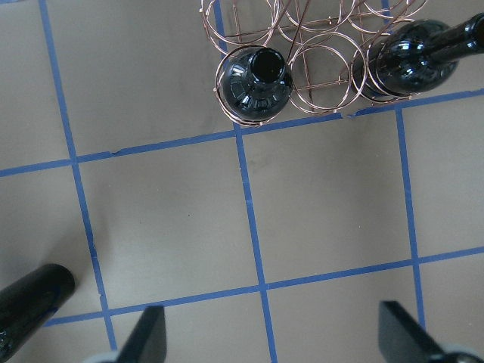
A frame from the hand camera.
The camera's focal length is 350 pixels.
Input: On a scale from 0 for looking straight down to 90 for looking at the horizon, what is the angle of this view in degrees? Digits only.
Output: 7
